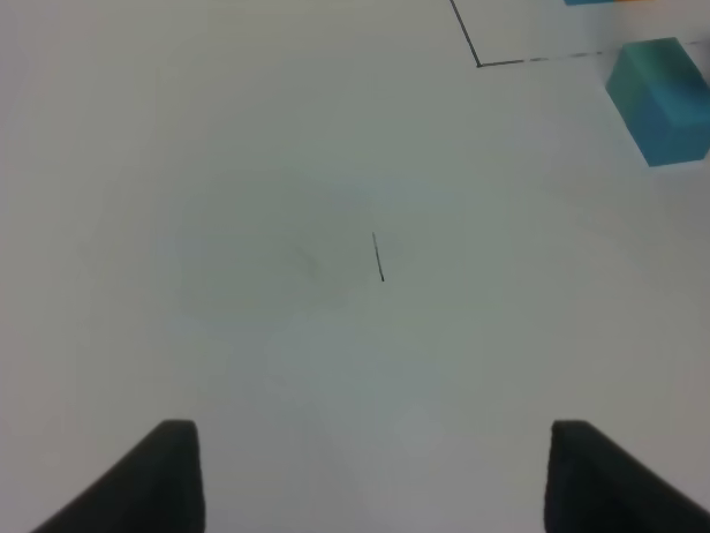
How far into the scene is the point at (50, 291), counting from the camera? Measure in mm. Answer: 388
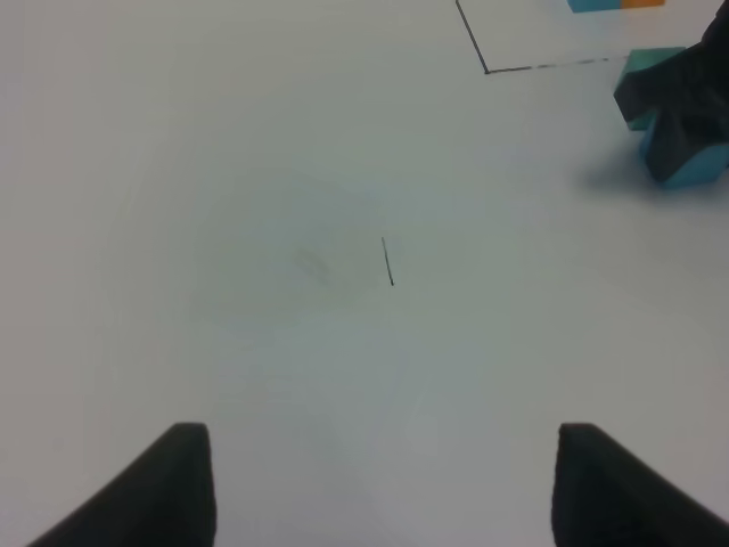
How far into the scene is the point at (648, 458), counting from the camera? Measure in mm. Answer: 343
